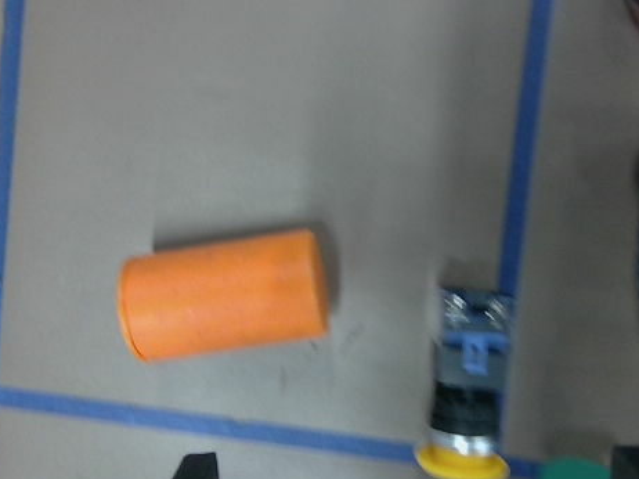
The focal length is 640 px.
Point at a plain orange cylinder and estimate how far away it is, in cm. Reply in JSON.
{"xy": [255, 291], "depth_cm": 25.7}
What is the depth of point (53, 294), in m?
0.304
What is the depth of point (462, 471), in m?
0.265
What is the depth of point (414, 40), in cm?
29.1
